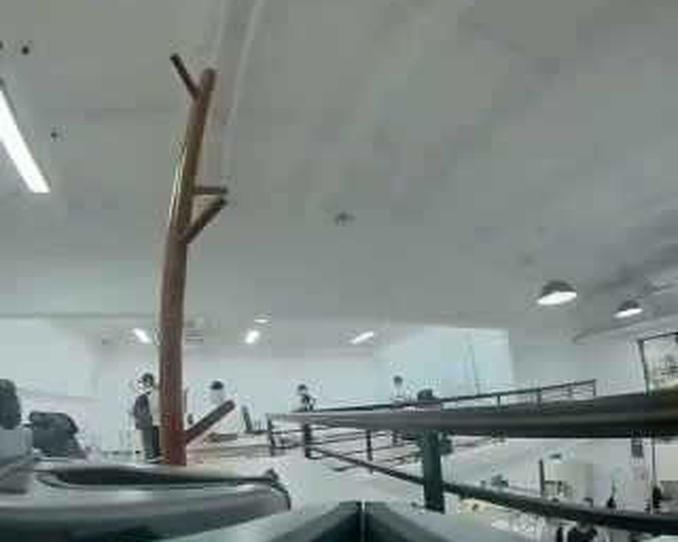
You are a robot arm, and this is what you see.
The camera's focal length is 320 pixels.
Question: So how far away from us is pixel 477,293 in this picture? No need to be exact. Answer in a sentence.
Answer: By my estimate, pixel 477,293 is 4.8 metres from the camera.

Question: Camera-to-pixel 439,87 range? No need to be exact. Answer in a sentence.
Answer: The camera is separated from pixel 439,87 by 2.7 metres.

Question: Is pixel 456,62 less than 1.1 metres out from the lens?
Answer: No

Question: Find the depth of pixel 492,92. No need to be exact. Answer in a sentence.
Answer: The estimated depth of pixel 492,92 from the camera is 2.7 metres.

